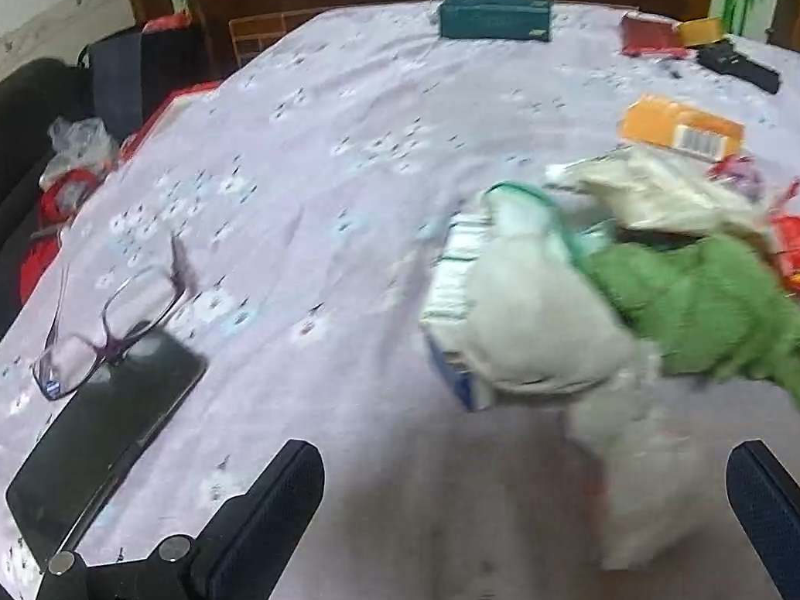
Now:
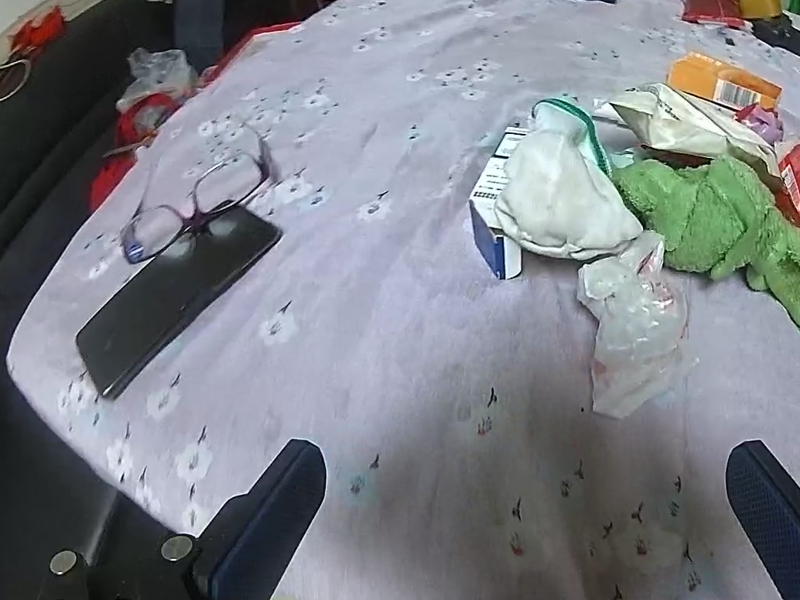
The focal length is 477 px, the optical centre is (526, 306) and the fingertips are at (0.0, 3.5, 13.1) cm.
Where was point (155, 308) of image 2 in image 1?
[80, 464]
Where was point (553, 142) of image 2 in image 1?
[524, 252]
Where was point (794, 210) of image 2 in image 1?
[781, 274]
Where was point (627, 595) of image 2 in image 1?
out of view
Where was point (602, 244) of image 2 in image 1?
[595, 374]
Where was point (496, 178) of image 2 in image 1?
[451, 290]
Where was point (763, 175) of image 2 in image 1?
[761, 249]
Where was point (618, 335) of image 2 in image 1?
[629, 490]
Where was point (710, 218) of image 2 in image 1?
[713, 316]
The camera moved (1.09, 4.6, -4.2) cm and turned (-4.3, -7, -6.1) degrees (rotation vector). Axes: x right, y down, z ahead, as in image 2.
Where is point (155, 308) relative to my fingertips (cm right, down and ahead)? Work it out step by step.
Match in image 1: (80, 464)
Lens distortion: too large to triangulate
Depth ≈ 23.9 cm
Right of the camera ≈ -24.0 cm
Down from the camera ≈ 0.1 cm
From the fingertips = (right, down, depth) - fingertips = (-24.0, 0.1, 23.9) - (0.0, 3.5, 13.1) = (-24.0, -3.4, 10.8) cm
If I closed now, would that point be between the fingertips? no
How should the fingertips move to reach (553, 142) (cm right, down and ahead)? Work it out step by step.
Match in image 1: (524, 252)
Lens distortion: too large to triangulate
Depth ≈ 21.4 cm
Right of the camera ≈ 1.3 cm
Down from the camera ≈ -7.7 cm
From the fingertips = (right, down, depth) - fingertips = (1.3, -7.7, 21.4) - (0.0, 3.5, 13.1) = (1.3, -11.2, 8.3) cm
If I closed now, would that point be between the fingertips? no
